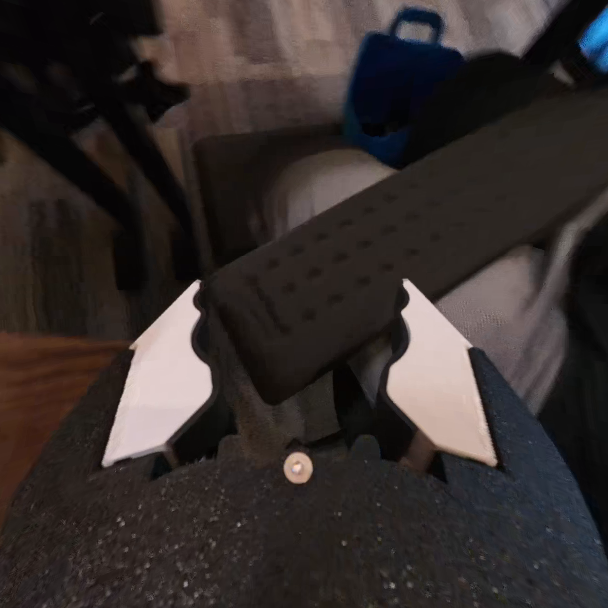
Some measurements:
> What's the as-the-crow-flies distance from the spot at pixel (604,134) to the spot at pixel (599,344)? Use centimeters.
20.4 cm
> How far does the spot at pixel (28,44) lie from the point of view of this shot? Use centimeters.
11.9 cm
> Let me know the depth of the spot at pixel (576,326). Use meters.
0.170 m
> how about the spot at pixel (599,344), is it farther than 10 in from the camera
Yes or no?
no
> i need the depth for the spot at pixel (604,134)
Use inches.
8.8 in
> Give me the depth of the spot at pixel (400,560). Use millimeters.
40 mm
